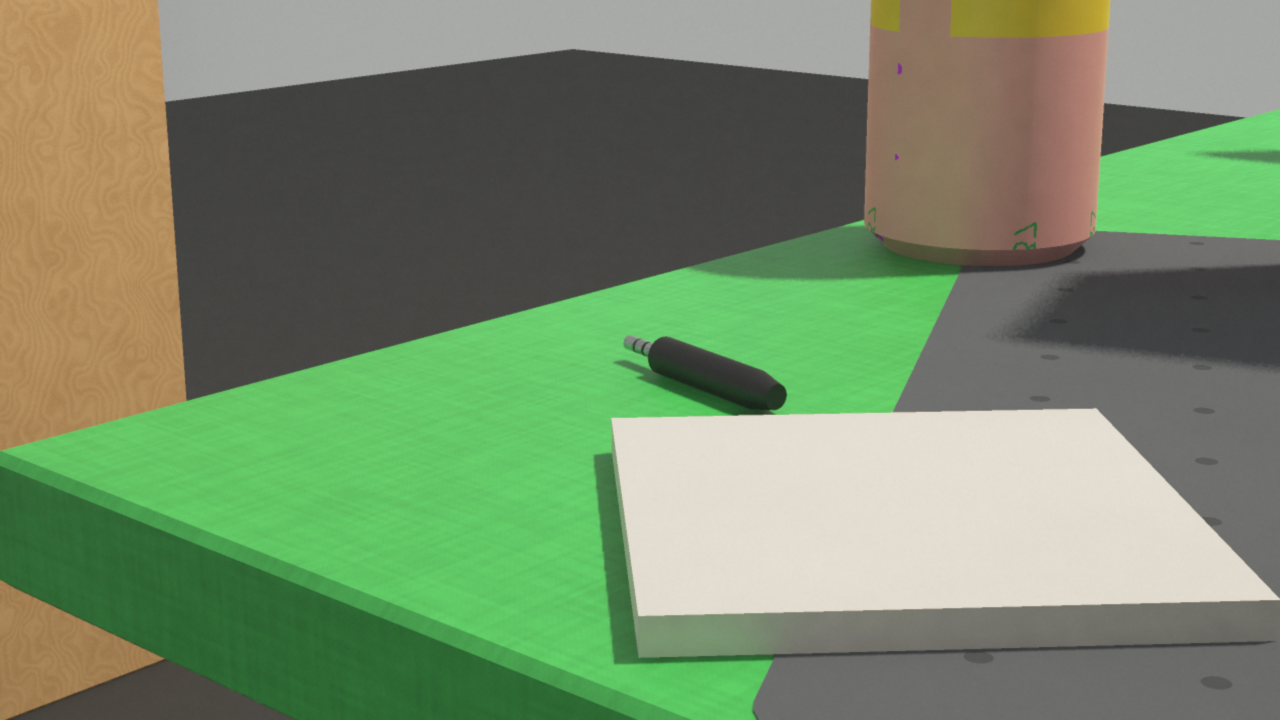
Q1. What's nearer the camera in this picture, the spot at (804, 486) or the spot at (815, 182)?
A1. The spot at (804, 486).

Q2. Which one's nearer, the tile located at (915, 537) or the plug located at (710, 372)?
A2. The tile.

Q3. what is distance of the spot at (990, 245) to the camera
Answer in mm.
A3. 527 mm.

